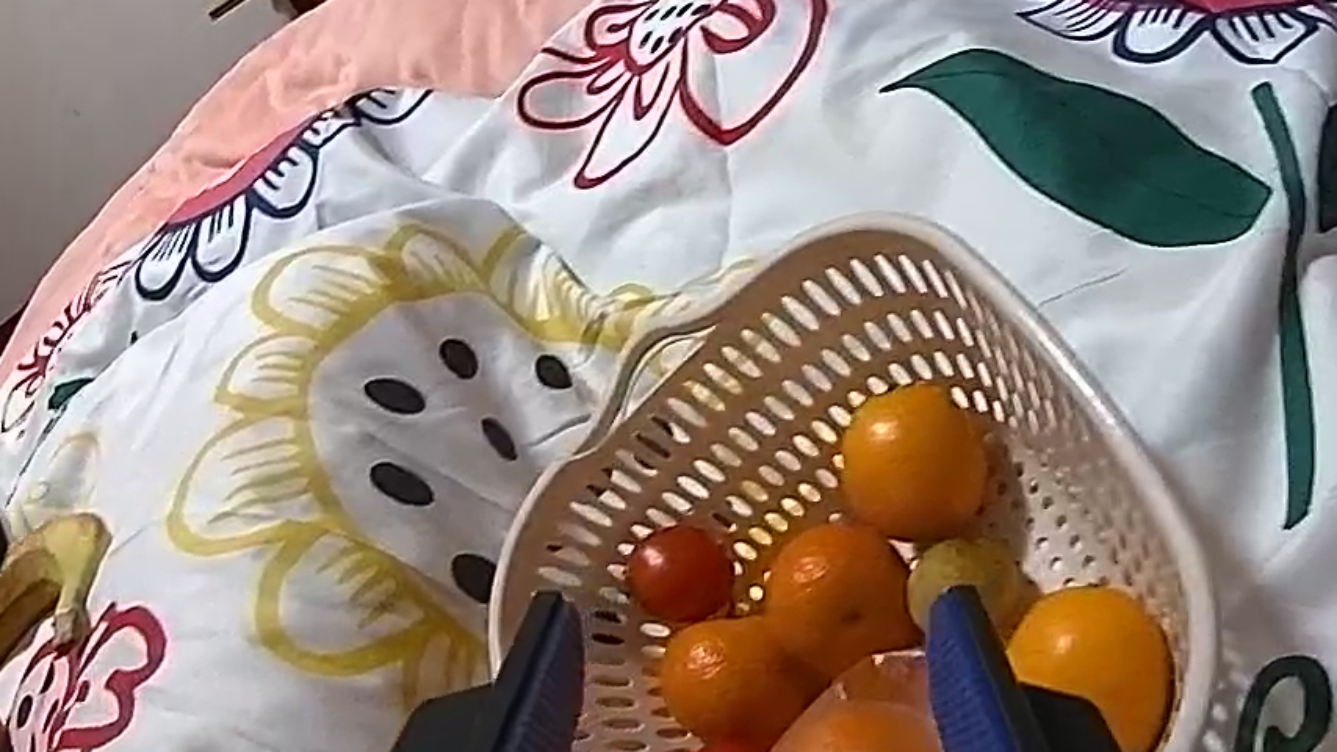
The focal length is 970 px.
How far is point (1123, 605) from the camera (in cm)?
18.9
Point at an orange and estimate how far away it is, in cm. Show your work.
Location: (915, 459)
Edges: (913, 384), (913, 539)
Size in the image = 539 - 384 = 155 px
Actual size ~ 4.0 cm
Distance from the camera = focal length * actual size / size in the image = 970 * 4.0 / 155 = 25.0 cm
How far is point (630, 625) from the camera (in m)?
0.274
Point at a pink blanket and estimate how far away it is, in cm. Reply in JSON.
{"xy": [462, 22], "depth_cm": 70.3}
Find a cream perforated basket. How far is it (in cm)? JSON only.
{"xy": [731, 403], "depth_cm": 26.1}
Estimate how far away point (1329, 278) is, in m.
0.234
